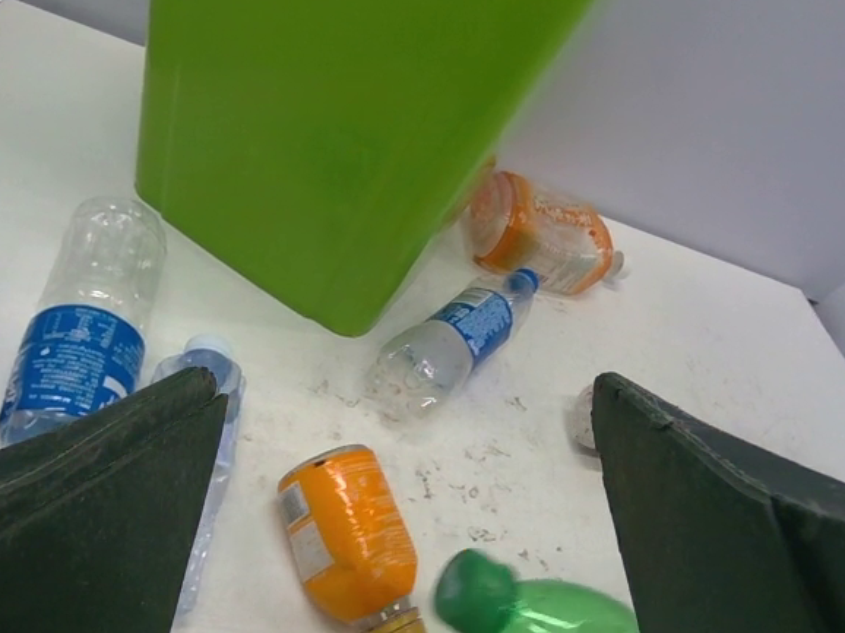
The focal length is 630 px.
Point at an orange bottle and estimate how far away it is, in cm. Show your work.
Position in the image: (353, 550)
Edges: (298, 574), (409, 537)
Size in the image = sqrt((409 - 298)**2 + (574 - 537)**2) = 117 px
True size ~ 6.6 cm
Depth = focal length * true size / size in the image = 630 * 6.6 / 117 = 35.5 cm
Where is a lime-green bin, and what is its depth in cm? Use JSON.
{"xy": [344, 65], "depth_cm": 36.8}
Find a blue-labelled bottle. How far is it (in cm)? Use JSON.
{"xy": [81, 347], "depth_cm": 34.4}
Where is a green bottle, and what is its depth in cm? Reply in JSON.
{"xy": [516, 616], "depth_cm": 23.7}
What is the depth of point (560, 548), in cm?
46.9
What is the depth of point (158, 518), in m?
0.12
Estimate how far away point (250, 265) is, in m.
0.50
